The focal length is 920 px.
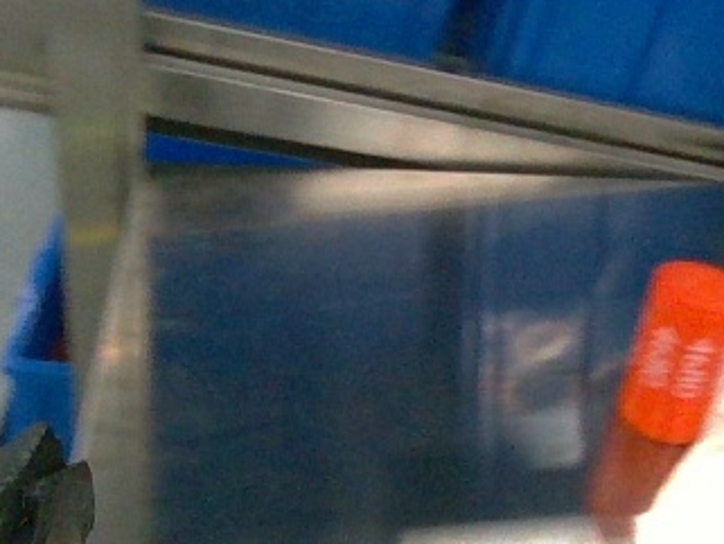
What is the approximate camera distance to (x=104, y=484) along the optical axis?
1.336 ft

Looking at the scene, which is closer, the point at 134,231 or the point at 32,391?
the point at 134,231

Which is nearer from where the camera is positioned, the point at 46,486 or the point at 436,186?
the point at 46,486

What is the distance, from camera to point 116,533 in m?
0.38

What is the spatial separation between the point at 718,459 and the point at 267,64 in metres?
0.47

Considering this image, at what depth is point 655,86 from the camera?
83.1cm

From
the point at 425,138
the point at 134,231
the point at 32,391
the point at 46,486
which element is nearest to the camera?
the point at 46,486

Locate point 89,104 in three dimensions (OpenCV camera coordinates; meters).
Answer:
(-0.205, -0.126, 0.685)

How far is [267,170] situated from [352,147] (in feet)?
0.25

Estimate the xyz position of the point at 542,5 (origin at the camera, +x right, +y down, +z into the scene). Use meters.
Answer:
(0.156, -0.232, 0.782)

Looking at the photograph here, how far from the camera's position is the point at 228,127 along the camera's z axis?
2.368 feet

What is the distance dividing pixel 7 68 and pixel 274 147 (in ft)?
0.71

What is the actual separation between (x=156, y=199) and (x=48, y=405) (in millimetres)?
395

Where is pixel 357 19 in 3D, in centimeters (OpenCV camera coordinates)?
(-0.5, -23.0, 82.3)

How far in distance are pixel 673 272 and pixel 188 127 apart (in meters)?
0.43

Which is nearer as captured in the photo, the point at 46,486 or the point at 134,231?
the point at 46,486

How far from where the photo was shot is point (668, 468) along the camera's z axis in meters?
0.45

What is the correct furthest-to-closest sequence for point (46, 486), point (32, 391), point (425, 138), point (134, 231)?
point (32, 391)
point (425, 138)
point (134, 231)
point (46, 486)

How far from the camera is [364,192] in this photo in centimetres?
69.8

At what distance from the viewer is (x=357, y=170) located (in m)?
0.73

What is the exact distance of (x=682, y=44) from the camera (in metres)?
0.81

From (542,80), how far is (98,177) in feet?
1.30

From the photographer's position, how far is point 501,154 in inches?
30.27
